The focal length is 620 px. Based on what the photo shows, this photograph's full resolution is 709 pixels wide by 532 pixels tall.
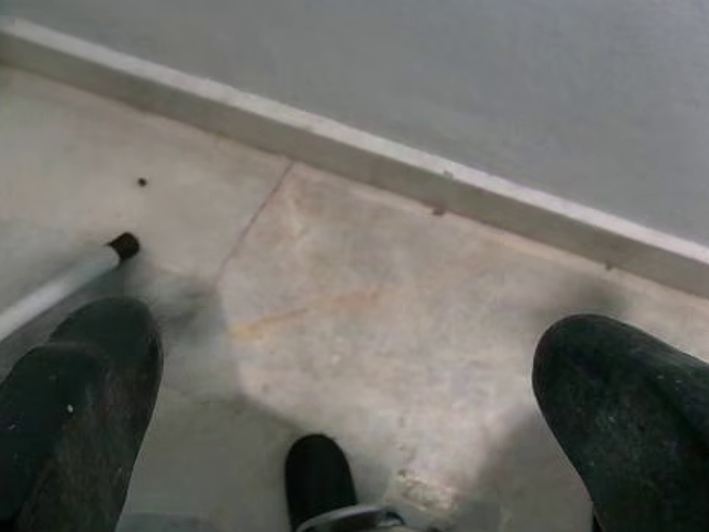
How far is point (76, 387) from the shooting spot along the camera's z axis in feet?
0.218

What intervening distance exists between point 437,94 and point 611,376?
1.493 ft

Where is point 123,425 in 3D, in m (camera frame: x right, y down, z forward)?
(-0.031, 0.021, 0.079)

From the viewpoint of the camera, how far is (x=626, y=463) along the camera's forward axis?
8.0cm

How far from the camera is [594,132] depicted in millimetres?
487

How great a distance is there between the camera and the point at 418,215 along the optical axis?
26.59 inches

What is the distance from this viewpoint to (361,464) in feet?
2.056

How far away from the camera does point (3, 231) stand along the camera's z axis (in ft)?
2.282

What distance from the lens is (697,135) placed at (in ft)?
1.480

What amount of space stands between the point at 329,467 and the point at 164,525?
17.7 cm

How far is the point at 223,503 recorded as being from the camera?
0.614 meters

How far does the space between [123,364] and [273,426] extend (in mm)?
577

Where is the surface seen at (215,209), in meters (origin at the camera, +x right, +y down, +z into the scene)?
(-0.153, -0.062, 0.672)

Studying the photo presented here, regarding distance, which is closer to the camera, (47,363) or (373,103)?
(47,363)

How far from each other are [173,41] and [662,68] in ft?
1.355

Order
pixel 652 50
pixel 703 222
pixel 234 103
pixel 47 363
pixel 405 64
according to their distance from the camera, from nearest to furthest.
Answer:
pixel 47 363, pixel 652 50, pixel 405 64, pixel 703 222, pixel 234 103

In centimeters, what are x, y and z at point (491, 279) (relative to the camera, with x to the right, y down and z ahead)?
(14.3, 1.5, 66.4)

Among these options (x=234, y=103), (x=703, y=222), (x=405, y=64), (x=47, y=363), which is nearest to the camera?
(x=47, y=363)

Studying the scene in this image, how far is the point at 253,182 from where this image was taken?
0.679 m

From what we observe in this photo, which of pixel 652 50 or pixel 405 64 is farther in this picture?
pixel 405 64

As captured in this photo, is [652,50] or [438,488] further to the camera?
[438,488]

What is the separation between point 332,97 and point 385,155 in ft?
0.295
